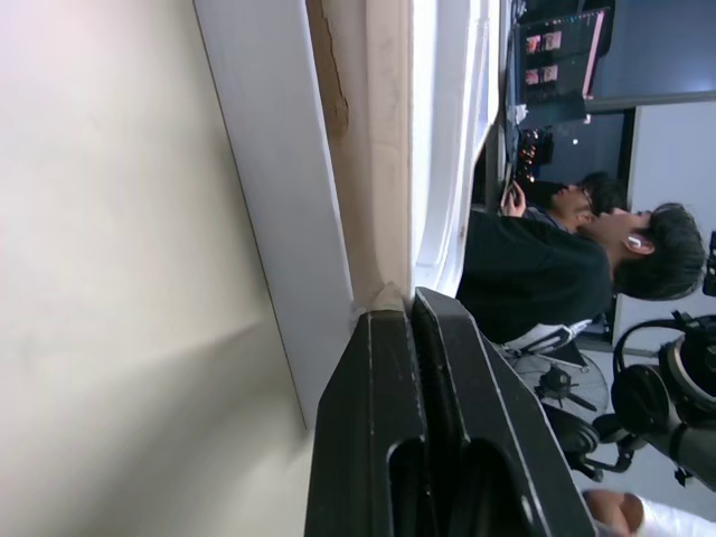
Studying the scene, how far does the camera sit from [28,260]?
2.43 inches

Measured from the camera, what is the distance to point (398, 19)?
0.230ft

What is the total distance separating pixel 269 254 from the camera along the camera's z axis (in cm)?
9.9

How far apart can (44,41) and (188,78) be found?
0.024 m

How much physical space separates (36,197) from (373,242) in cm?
5.7

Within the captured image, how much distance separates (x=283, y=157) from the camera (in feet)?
0.282

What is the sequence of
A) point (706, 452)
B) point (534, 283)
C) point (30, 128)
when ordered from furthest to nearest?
point (534, 283)
point (706, 452)
point (30, 128)

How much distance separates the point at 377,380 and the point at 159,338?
0.043m

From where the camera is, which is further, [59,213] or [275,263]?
[275,263]

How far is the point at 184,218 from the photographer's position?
8.4 centimetres

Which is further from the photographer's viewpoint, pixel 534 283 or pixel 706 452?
pixel 534 283

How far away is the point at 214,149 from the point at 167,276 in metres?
0.027

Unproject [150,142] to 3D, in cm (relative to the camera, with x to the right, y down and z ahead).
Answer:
(-3.6, -2.3, 7.7)

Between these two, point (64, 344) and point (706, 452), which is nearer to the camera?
point (64, 344)

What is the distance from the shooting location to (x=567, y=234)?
0.933 m

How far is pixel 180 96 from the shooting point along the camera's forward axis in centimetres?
8.1

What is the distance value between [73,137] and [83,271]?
0.81 inches

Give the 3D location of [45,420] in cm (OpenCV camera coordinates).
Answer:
(-4.6, 2.2, 6.5)

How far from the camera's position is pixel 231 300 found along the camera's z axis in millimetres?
95

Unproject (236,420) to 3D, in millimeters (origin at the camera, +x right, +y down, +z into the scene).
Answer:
(-27, 34, 100)

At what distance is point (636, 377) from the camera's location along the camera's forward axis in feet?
1.177

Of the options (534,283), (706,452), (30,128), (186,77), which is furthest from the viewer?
(534,283)
